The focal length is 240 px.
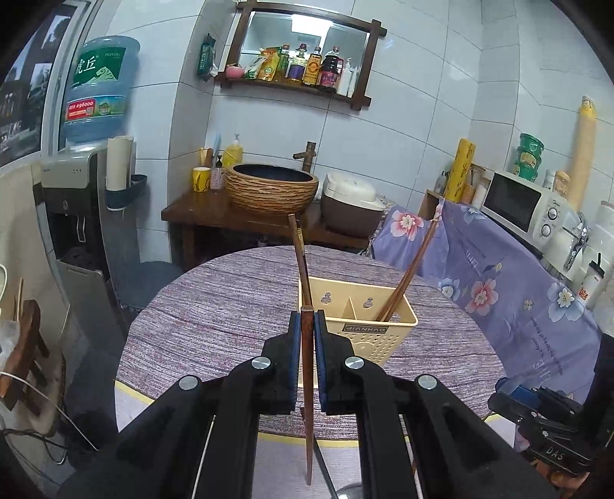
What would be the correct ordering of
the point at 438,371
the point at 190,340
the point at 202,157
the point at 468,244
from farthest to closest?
the point at 202,157 → the point at 468,244 → the point at 438,371 → the point at 190,340

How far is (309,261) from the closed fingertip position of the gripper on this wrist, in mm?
495

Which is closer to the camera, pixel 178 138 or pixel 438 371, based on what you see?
pixel 438 371

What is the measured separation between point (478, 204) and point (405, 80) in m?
0.764

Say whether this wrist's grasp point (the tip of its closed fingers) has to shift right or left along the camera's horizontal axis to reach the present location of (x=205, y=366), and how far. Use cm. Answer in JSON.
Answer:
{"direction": "left", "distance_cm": 15.2}

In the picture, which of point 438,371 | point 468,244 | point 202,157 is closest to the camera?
point 438,371

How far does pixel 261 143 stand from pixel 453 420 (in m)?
1.230

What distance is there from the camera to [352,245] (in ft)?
2.854

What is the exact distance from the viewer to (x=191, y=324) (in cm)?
36.0

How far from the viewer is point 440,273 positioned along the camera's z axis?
3.162 ft

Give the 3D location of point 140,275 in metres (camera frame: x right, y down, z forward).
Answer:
(-0.678, 0.070, 0.781)

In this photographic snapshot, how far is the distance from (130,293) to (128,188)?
0.385m

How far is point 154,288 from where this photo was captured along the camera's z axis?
0.747 metres

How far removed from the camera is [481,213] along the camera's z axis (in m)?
0.871

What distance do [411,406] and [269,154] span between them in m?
1.212

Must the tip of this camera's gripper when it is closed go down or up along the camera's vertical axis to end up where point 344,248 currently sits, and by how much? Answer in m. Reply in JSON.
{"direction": "up", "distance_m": 0.068}

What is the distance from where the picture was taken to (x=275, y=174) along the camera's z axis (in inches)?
41.97

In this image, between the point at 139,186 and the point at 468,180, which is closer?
the point at 139,186

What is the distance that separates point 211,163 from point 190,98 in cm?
37.8

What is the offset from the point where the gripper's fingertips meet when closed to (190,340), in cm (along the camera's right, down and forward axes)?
(-19.1, 10.0, 20.3)

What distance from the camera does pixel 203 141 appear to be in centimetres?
99.8

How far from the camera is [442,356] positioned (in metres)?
0.397

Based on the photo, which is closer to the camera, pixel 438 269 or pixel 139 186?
pixel 139 186

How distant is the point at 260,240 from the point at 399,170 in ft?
2.785

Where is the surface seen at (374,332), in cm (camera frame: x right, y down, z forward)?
(7.5, 8.4, 24.8)

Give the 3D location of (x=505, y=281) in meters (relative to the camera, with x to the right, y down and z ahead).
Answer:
(0.729, 0.089, 0.633)

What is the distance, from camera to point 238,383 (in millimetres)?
66
